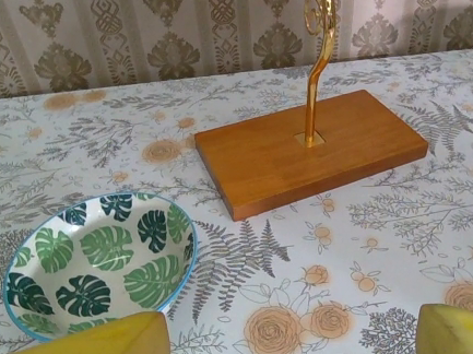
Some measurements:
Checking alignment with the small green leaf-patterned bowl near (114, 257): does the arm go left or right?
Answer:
Left
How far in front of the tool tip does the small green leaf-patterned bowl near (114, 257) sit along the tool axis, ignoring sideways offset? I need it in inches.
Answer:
7.9 inches
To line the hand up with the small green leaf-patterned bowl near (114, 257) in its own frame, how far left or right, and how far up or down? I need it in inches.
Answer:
5.4 inches left; 5.2 inches down
